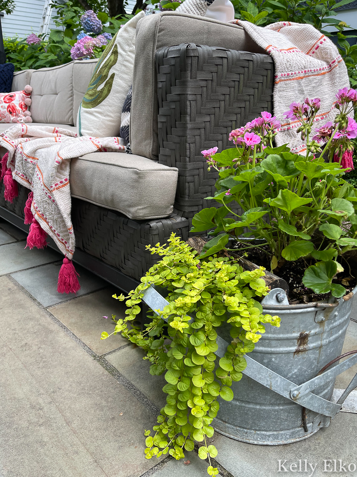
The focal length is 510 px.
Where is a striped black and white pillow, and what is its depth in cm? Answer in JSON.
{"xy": [126, 121], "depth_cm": 183.7}
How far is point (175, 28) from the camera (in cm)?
149.3
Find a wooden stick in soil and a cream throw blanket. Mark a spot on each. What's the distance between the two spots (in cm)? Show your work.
Wooden stick in soil: pixel (244, 264), depth ≈ 120.2 cm
Cream throw blanket: pixel (300, 72), depth ≈ 165.0 cm
Gap in the image plane ≈ 64.0 cm
Depth gap = 165.0 − 120.2 = 44.8 cm
Distance = √(gap in the image plane² + depth gap²) = √(64.0² + 44.8²) = 78.1 cm
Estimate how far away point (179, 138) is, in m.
1.445
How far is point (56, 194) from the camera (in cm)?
162.7
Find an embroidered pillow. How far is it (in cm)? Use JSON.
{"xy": [109, 85], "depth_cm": 192.4}
